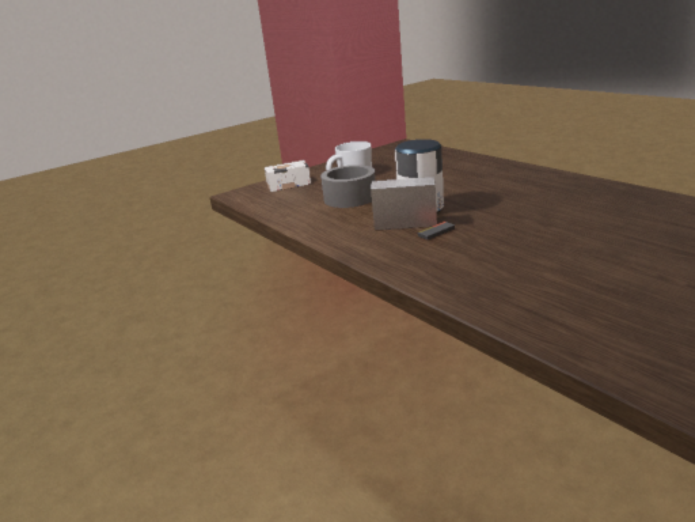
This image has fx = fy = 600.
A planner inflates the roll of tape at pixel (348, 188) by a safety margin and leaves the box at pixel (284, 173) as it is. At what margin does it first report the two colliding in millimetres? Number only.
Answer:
85
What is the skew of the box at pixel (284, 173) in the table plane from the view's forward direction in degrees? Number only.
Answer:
75
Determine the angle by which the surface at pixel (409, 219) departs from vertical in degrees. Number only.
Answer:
0
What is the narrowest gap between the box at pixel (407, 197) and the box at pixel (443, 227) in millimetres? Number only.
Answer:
6
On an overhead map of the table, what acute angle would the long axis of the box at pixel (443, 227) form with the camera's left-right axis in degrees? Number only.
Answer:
36
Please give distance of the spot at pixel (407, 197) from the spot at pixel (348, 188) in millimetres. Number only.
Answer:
153
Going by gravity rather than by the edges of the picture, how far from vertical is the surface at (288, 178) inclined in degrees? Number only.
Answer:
0
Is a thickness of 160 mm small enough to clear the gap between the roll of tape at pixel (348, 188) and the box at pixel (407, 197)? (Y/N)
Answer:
N
